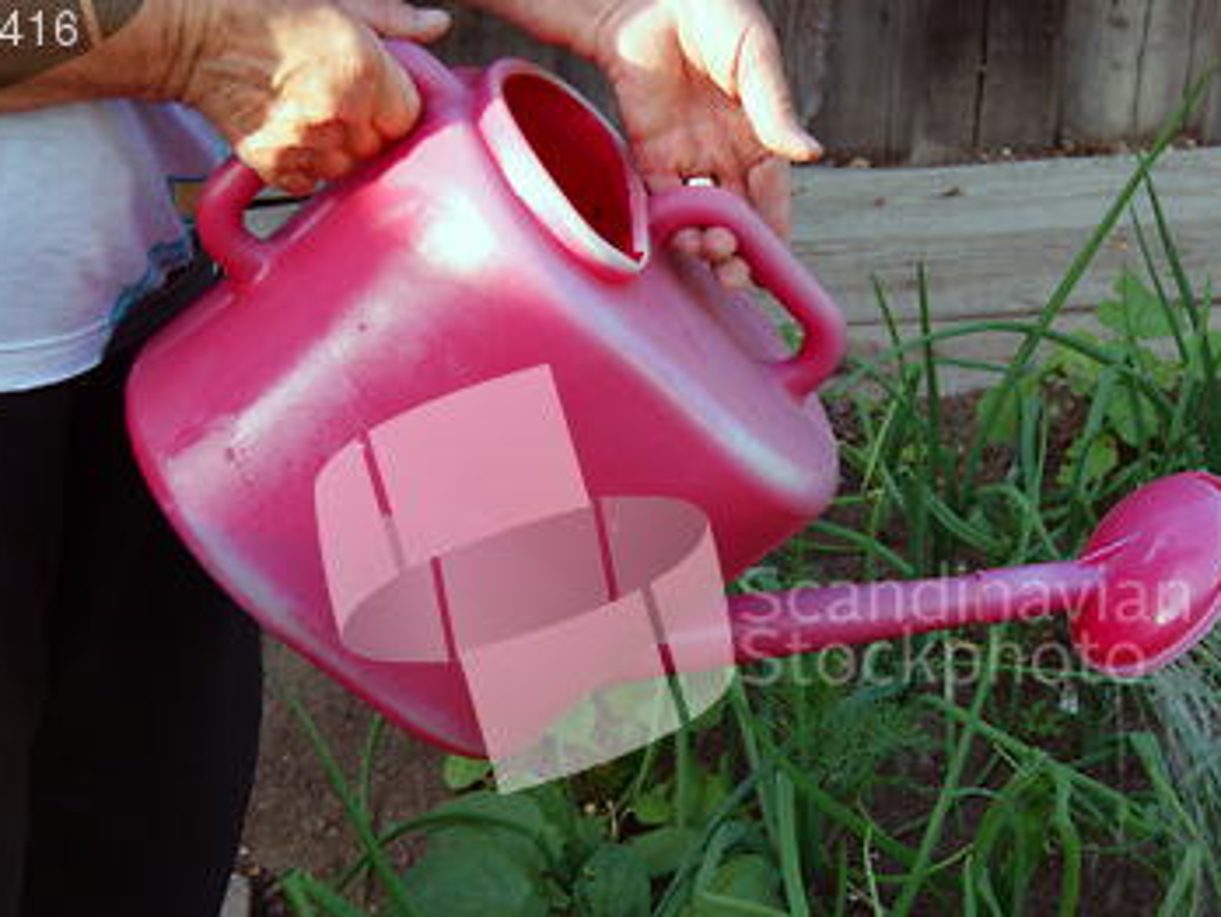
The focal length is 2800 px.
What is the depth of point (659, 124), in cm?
133.3
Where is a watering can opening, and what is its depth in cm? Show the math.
Position in the image: (568, 166)
Edges: (498, 64), (638, 267)
Span in the image = √((638 − 498)² + (267 − 64)²) = 247 px
Actual span ≈ 10.9 cm
Depth = focal length × actual span / span in the image = 2800 × 10.9 / 247 = 123.6 cm
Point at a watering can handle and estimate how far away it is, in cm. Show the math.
Position in the image: (250, 183)
Edges: (208, 246), (435, 61)
Span in the image = √((435 − 208)² + (246 − 61)²) = 293 px
Actual span ≈ 12.2 cm
Depth = focal length × actual span / span in the image = 2800 × 12.2 / 293 = 116.6 cm
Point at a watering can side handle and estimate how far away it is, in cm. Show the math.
Position in the image: (767, 274)
Edges: (683, 187), (837, 365)
Span in the image = √((837 − 683)² + (365 − 187)²) = 235 px
Actual span ≈ 10.1 cm
Depth = focal length × actual span / span in the image = 2800 × 10.1 / 235 = 120.3 cm
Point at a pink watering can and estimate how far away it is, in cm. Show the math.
Position in the image: (561, 446)
Edges: (162, 341), (1201, 624)
Span in the image = √((1201 − 162)² + (624 − 341)²) = 1077 px
Actual span ≈ 45.1 cm
Depth = focal length × actual span / span in the image = 2800 × 45.1 / 1077 = 117.3 cm
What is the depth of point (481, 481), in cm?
115.4
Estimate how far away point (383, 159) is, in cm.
115.6
